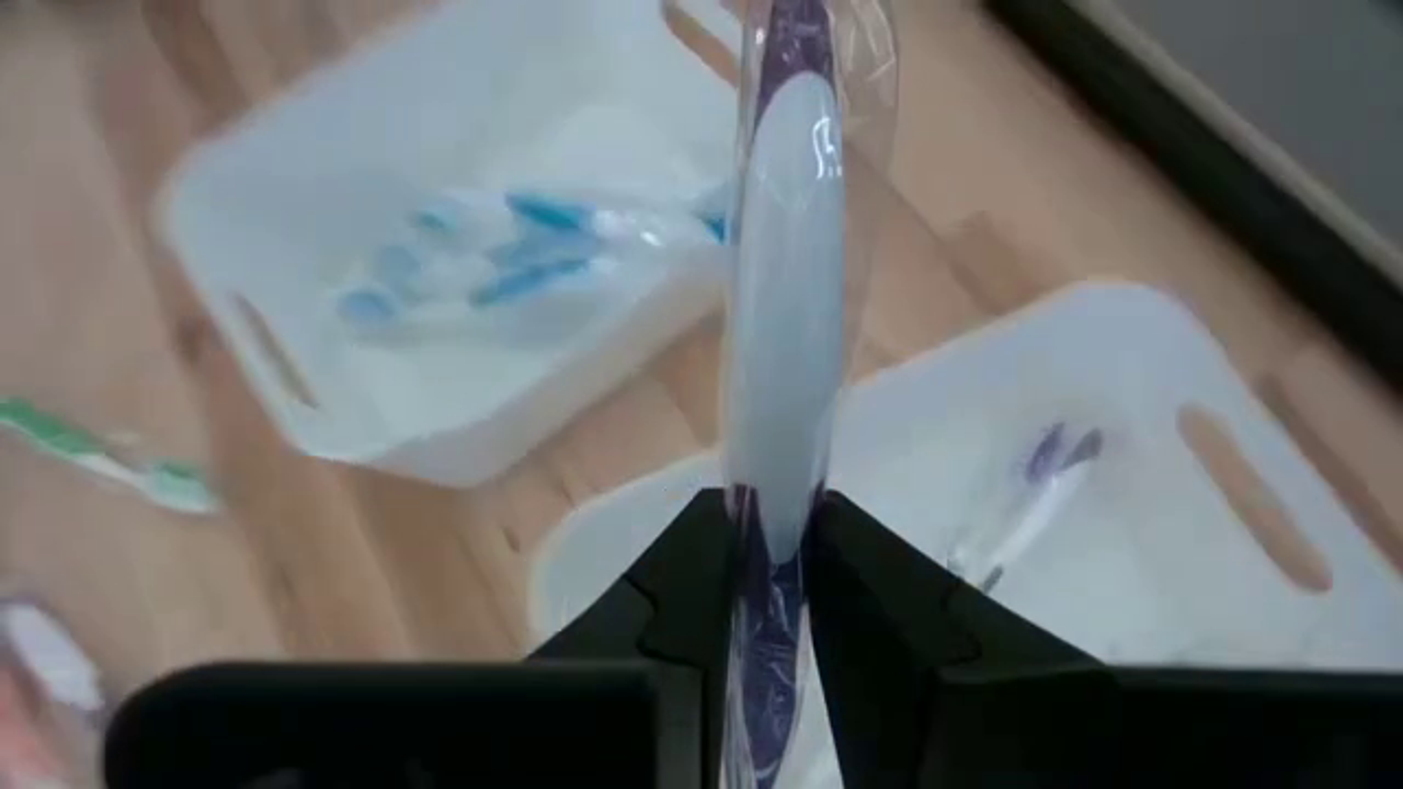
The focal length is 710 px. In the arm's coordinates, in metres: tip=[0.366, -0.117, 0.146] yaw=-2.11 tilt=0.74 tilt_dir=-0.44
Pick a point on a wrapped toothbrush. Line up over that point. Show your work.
Wrapped toothbrush: at (783, 329)
Where the gripper would land: (771, 518)
Offset right in the image ≈ 0.002 m
Offset up in the image ≈ 0.023 m
Image right, in the arm's axes = (cos(yaw), sin(yaw)) = (cos(-2.11), sin(-2.11)) = (-0.513, -0.858)
Image up, in the arm's axes = (-sin(yaw), cos(yaw)) = (0.858, -0.513)
Move = offset right · image right + offset up · image up = 0.002 · (-0.513, -0.858) + 0.023 · (0.858, -0.513) = (0.019, -0.014) m
Goal = tip + move = (0.366, -0.117) + (0.019, -0.014) = (0.385, -0.131) m
Length of the move = √(0.019² + (-0.014)²) = 0.024 m
Lined up already (within 0.02 m)? 0.024 ≥ 0.02, so no
